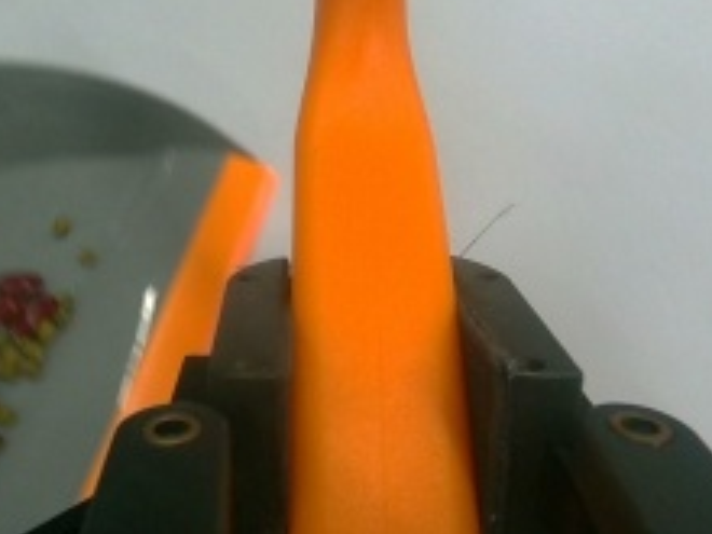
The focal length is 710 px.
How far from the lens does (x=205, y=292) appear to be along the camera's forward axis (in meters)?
0.186

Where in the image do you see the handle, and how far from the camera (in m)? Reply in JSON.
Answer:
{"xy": [367, 215], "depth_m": 0.100}

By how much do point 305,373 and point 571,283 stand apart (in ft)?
0.453

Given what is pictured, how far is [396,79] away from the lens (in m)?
0.123

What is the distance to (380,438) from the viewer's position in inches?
3.22

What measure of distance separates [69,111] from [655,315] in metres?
0.185

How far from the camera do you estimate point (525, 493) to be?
0.259 feet

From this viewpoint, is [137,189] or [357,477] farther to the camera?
[137,189]

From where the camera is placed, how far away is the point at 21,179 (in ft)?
0.726

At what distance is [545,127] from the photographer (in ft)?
0.788

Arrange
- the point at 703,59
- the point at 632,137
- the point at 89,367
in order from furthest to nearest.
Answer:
the point at 703,59 > the point at 632,137 > the point at 89,367

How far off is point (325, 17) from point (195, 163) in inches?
4.11

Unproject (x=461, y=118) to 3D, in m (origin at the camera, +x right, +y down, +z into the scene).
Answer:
(0.035, -0.050, 0.241)

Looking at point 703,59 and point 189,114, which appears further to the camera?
point 703,59

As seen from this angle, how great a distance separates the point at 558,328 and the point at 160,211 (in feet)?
0.402

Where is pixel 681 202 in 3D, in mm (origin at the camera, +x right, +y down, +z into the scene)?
(99, -20, 225)

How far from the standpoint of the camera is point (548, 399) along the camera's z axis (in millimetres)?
76

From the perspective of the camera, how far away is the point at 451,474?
0.081 meters
